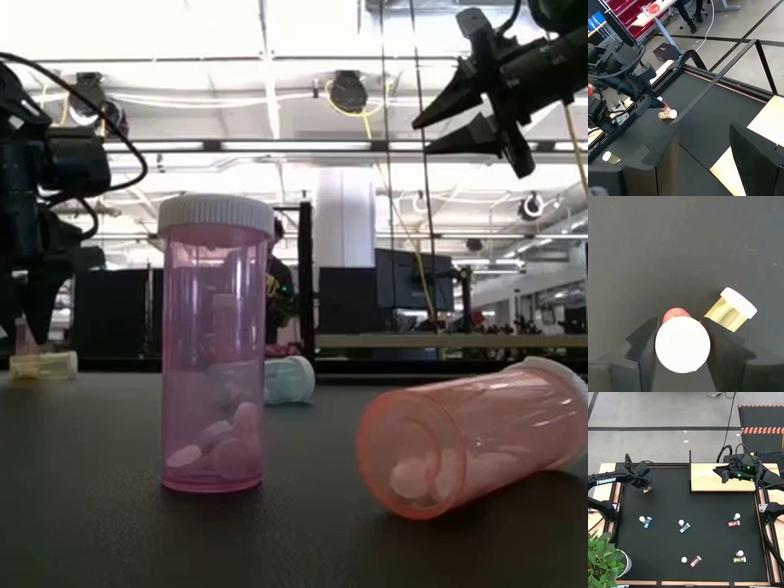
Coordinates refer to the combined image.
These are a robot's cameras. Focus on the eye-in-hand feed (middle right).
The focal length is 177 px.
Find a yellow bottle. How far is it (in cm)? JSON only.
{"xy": [732, 310], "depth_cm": 12.1}
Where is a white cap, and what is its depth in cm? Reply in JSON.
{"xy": [682, 345], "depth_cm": 7.9}
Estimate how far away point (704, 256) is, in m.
0.141
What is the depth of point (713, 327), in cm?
8.5
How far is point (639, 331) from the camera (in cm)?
8.1
